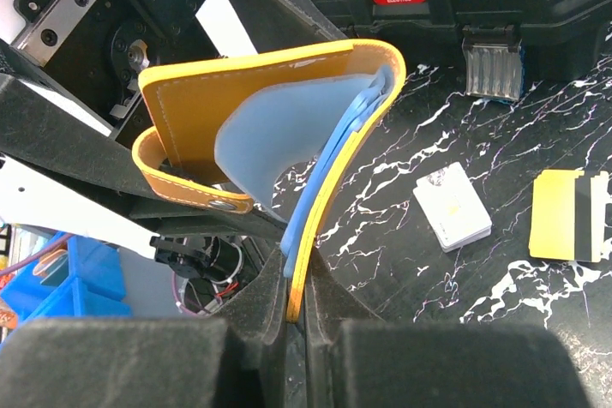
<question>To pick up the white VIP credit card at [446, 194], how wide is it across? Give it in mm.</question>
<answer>It's about 59 mm across.</answer>
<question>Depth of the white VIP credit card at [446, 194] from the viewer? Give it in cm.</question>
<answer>It's roughly 42.9 cm from the lens.</answer>
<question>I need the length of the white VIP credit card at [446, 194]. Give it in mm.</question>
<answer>close to 95 mm</answer>
